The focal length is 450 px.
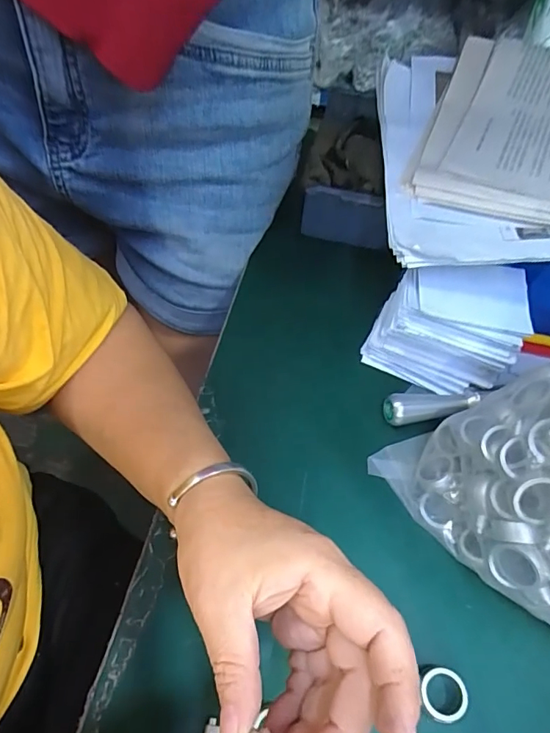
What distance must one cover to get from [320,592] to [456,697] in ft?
0.456

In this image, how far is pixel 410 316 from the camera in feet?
0.993

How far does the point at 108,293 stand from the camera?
0.288m

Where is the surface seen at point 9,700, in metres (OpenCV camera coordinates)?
(-0.183, 0.231, 0.275)

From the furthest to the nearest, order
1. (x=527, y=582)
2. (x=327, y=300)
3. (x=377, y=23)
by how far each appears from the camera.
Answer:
(x=377, y=23), (x=327, y=300), (x=527, y=582)

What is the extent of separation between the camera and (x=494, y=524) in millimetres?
242

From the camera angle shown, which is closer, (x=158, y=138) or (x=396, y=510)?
(x=396, y=510)

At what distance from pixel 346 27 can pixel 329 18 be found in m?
0.080

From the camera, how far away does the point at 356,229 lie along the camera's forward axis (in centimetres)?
40.9

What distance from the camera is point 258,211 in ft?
1.295

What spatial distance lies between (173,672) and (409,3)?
1861 millimetres

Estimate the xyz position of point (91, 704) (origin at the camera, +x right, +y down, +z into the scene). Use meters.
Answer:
(-0.100, 0.185, 0.219)

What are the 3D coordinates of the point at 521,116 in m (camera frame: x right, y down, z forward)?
(0.175, -0.175, 0.362)

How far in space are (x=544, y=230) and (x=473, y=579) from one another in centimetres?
22.0

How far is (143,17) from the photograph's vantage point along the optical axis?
15.18 inches

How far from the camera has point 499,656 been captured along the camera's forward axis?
0.251 metres

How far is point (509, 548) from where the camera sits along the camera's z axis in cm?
23.3

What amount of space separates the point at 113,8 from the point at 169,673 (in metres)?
0.475

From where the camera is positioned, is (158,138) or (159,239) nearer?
(158,138)

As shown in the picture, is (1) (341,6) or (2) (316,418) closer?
(2) (316,418)

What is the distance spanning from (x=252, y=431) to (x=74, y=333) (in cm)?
13.7

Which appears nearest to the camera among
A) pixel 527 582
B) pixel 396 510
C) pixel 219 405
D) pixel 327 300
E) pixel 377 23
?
pixel 527 582

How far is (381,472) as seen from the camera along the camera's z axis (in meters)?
0.309
